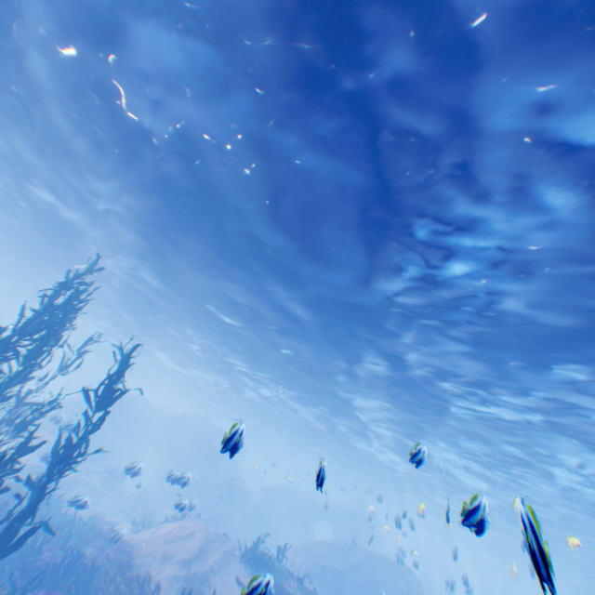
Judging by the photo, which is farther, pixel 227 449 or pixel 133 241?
pixel 133 241

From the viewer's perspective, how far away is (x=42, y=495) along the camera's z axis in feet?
23.3

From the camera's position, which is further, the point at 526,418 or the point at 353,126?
the point at 526,418

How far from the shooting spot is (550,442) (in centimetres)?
1420

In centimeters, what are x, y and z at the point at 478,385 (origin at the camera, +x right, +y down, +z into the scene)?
(788, 383, 1296)

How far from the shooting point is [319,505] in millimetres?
35906

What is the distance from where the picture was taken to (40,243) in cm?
2084

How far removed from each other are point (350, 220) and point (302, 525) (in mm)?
38798

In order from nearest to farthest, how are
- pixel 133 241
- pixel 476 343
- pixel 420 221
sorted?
1. pixel 420 221
2. pixel 476 343
3. pixel 133 241

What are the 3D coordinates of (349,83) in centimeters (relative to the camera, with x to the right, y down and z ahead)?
(110, -459, 637)

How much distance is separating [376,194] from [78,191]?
45.3 feet

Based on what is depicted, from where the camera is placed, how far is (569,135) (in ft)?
18.4

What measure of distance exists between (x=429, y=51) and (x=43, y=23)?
10.2 m

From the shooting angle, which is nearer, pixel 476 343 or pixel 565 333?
pixel 565 333

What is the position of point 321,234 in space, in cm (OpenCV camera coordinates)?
(79, -210, 995)

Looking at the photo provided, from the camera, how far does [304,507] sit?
35.3 m

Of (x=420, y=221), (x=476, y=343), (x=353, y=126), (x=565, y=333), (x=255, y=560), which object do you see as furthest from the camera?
(x=255, y=560)

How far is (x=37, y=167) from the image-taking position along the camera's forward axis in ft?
44.9

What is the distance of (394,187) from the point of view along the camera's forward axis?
7.71 meters

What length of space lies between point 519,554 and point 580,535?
2127 centimetres

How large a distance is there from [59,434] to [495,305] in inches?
512

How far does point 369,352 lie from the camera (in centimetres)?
1450

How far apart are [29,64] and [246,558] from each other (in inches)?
800
